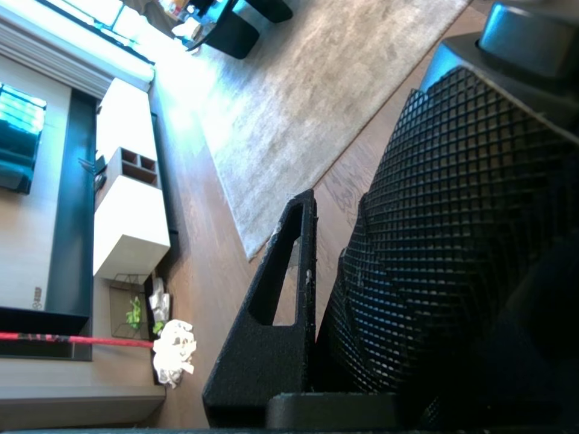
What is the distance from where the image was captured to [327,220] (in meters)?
1.718

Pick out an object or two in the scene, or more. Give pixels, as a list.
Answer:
- kettle (468, 240)

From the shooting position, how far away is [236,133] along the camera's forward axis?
101.83 inches

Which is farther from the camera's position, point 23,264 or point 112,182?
point 112,182

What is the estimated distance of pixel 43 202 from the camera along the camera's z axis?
9.080ft

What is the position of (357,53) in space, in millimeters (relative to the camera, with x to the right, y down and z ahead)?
(338, -813, 1903)

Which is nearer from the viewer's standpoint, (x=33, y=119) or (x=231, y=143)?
(x=231, y=143)

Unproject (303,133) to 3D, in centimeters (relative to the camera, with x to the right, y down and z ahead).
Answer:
(7.8, -44.1, 205.0)

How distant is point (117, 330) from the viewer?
95.63 inches

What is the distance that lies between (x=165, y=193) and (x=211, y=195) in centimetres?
74.3

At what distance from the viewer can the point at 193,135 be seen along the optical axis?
10.091 feet

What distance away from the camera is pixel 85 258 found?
8.703 ft

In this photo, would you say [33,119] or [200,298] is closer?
[200,298]

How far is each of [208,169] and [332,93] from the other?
1.136m

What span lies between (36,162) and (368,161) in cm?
256.0

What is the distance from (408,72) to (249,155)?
1099 mm

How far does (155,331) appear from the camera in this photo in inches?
97.45

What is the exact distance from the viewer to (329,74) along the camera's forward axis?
2033 mm
